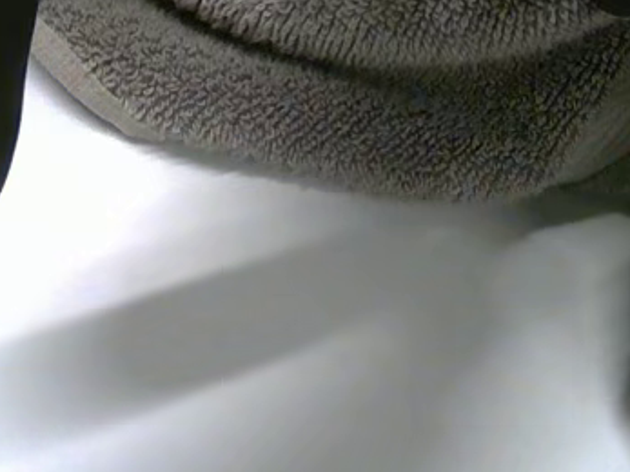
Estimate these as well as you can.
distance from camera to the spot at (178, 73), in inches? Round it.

About 8 inches from the camera.

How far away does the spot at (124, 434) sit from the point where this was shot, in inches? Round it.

6 inches or so.

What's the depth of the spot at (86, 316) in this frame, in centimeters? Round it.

Maybe 17 centimeters.

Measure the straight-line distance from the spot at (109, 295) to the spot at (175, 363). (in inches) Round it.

I'd say 1 inch.

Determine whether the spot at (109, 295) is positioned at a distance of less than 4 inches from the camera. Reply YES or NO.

NO

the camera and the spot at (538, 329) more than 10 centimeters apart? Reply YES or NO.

YES

